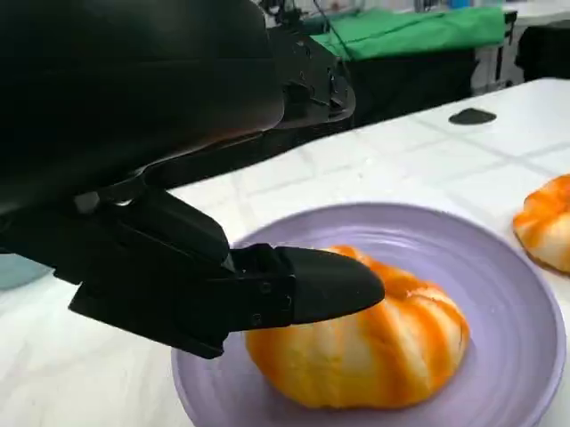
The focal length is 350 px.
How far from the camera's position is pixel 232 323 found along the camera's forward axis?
100mm

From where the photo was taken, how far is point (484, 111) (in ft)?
1.640

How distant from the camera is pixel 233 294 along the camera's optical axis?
0.096m

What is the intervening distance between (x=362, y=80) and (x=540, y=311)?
24.38 inches

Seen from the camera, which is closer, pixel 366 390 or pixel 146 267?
pixel 146 267

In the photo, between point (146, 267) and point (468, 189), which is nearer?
point (146, 267)

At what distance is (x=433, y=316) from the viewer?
16.2 centimetres

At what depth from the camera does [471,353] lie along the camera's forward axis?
179 millimetres

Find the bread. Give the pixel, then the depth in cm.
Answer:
(374, 342), 15.1 cm

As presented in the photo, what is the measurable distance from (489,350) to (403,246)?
0.301 feet

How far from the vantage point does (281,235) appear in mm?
276

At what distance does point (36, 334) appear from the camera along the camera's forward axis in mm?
261

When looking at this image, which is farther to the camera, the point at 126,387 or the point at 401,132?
the point at 401,132

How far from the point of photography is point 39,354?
243mm

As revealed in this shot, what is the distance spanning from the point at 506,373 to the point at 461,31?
0.710m

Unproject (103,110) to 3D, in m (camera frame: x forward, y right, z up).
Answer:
(0.058, -0.031, 0.017)

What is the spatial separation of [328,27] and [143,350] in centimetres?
96.8

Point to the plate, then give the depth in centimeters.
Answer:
[499,294], 20.0 centimeters

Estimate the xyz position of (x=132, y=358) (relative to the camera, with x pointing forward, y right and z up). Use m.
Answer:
(0.224, -0.101, -0.093)
